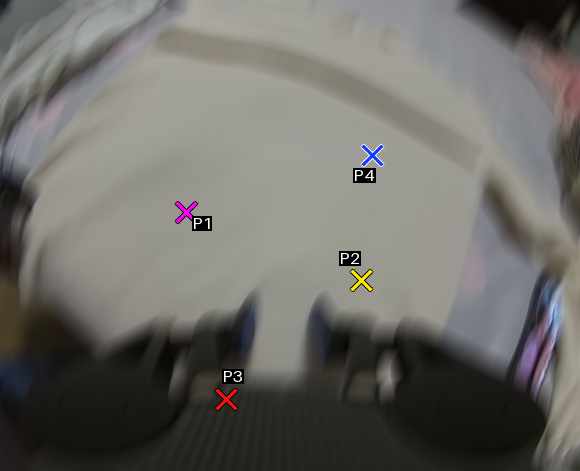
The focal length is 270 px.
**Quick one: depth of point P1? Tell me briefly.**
Roughly 187 mm.

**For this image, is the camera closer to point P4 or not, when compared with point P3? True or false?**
False.

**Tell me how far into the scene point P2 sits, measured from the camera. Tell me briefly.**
Roughly 183 mm from the viewpoint.

